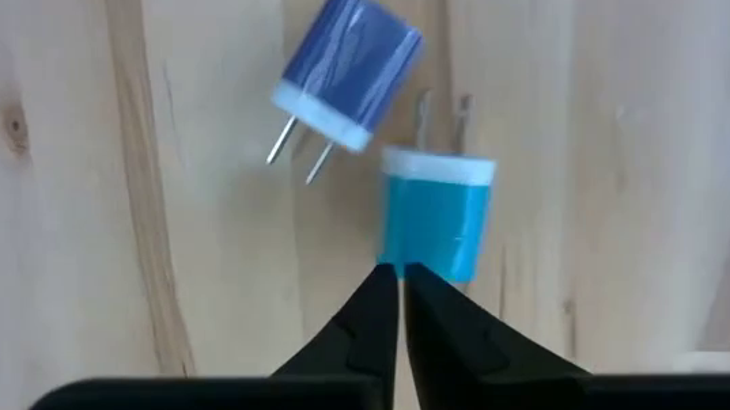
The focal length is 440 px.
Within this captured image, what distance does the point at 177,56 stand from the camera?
0.143 m

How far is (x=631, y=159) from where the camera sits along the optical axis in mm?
142

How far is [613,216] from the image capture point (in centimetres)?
14.6

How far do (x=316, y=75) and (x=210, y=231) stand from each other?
7.2 centimetres

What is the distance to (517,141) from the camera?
5.62 inches

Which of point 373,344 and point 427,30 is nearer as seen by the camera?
point 373,344

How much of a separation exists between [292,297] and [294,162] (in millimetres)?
48

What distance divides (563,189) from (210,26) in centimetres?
12.6

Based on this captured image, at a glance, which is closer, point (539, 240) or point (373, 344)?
point (373, 344)

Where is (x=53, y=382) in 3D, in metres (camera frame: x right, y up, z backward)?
(-0.121, -0.069, -0.170)

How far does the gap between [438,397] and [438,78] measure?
99 millimetres

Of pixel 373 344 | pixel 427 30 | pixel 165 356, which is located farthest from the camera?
pixel 165 356

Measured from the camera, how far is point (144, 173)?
15.1 cm

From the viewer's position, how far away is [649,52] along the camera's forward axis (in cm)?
13.6

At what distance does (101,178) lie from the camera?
0.152m

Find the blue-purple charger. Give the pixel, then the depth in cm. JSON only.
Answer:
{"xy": [345, 71], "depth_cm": 11.3}

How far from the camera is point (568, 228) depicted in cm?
14.8

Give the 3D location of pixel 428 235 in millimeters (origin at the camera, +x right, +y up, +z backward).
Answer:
(17, -8, -120)

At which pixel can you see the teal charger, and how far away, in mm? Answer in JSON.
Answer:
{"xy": [439, 219], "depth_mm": 119}
